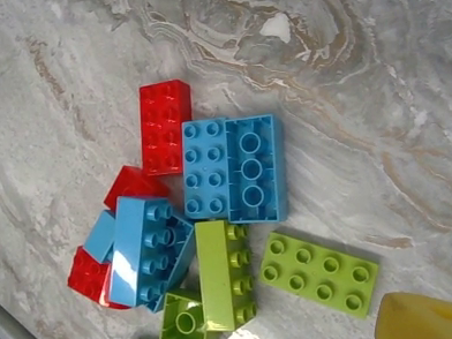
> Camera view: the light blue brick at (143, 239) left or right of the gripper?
I'm going with left.
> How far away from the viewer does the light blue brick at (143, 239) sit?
About 26.5 centimetres.
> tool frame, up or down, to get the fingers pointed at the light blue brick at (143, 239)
Shift down.
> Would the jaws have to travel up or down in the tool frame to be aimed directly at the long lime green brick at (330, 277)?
It's down in the gripper's frame.
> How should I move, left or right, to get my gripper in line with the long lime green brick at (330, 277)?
I'm going with right.
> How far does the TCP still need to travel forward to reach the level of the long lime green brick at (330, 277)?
Something like 13.0 centimetres.
